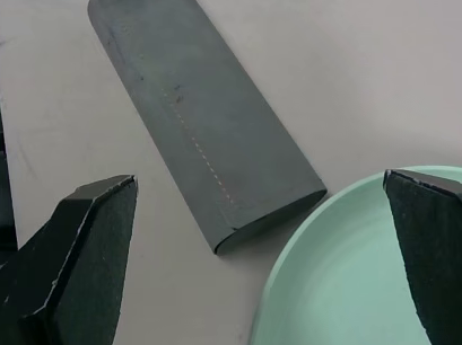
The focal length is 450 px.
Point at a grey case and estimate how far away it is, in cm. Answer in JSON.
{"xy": [244, 177], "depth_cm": 21.2}
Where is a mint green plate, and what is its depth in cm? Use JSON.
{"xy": [337, 318], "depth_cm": 18.8}
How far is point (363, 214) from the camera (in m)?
0.21
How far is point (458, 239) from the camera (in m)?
0.08
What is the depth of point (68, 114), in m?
0.24
